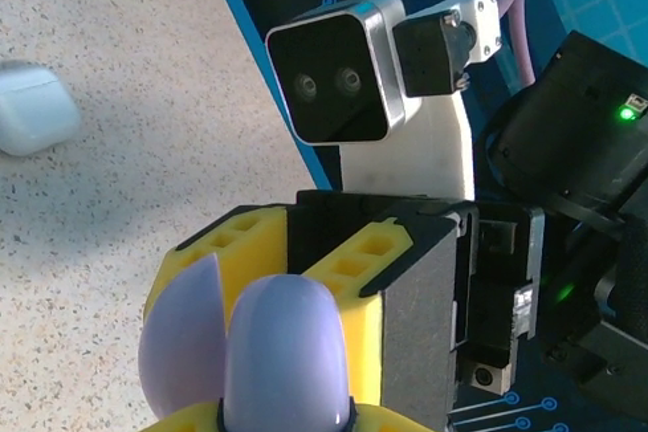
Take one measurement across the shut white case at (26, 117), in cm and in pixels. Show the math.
True size ≈ 4.6 cm
Opposite edges: (6, 67), (40, 150)
Apparent size = √((40 − 6)² + (150 − 67)²) = 90 px
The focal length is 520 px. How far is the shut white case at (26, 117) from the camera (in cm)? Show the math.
Distance = focal length × true size / apparent size = 520 × 4.6 / 90 = 26.6 cm
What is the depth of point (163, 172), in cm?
37.9
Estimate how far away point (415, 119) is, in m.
0.169
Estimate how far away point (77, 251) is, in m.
0.289
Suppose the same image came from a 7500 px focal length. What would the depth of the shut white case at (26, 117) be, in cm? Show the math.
Distance = focal length × true size / apparent size = 7500 × 4.6 / 90 = 383.3 cm
